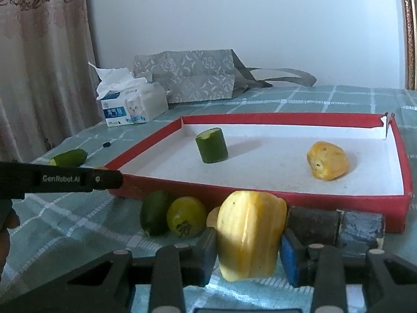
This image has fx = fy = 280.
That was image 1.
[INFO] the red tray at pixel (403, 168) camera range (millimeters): 227
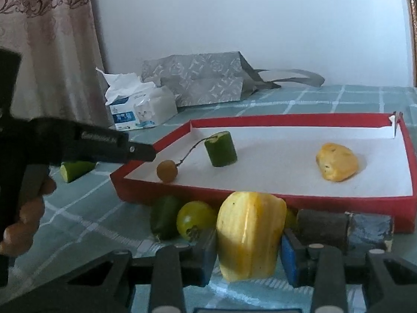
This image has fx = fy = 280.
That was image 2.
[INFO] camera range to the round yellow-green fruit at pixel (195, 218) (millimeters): 216
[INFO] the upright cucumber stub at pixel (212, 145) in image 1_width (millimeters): 33
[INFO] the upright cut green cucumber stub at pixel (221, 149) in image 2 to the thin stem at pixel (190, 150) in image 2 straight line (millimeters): 94
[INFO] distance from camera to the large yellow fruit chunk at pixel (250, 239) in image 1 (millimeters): 121
